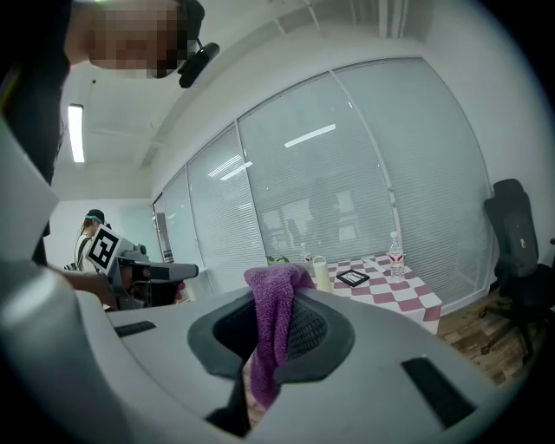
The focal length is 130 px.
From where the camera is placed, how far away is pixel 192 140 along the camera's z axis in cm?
166.5

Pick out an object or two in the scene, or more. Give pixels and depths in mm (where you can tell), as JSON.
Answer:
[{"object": "water bottle", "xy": [395, 254]}, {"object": "jug", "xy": [323, 276], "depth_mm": 513}, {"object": "cloth", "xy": [272, 326], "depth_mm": 74}]

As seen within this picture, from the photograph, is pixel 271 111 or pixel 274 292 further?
pixel 271 111

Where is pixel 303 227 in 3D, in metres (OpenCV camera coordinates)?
(0.237, 0.066, 1.049)

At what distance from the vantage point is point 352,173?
0.846 metres

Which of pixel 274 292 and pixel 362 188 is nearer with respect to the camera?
pixel 274 292

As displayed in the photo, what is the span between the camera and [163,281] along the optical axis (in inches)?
5.83

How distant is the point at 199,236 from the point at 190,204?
50.7cm

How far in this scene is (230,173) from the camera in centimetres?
135.8

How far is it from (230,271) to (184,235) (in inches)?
44.83

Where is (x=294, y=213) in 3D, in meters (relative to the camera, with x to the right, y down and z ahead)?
(0.163, -0.049, 1.077)

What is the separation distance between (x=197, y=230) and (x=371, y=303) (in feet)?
6.578

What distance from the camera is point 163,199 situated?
7.543 feet

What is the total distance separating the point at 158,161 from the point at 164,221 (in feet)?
4.805

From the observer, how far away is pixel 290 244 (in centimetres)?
111.2

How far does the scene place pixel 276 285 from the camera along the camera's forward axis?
8.0 centimetres

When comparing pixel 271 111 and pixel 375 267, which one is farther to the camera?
pixel 271 111

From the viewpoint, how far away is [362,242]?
0.849 metres
